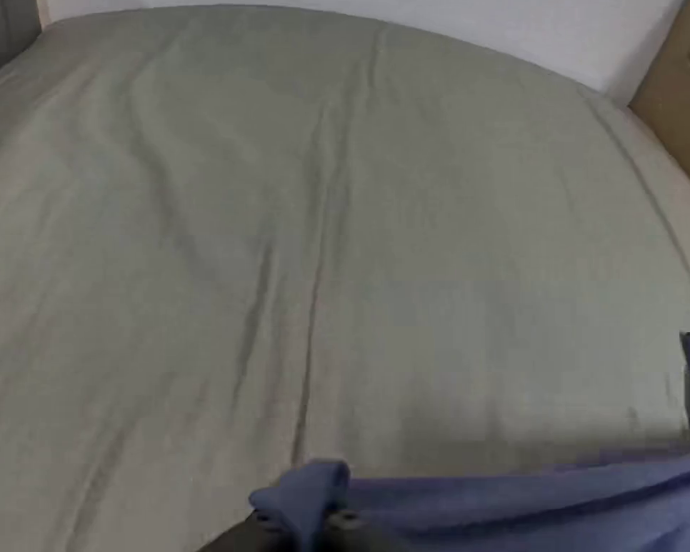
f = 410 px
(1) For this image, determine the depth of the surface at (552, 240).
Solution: about 381 mm
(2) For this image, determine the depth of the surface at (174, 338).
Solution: about 234 mm
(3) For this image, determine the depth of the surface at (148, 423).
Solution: about 197 mm
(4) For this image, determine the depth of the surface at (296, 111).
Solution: about 432 mm
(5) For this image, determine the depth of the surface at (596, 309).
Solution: about 335 mm
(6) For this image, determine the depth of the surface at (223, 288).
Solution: about 264 mm
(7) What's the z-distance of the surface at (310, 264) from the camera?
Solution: about 292 mm
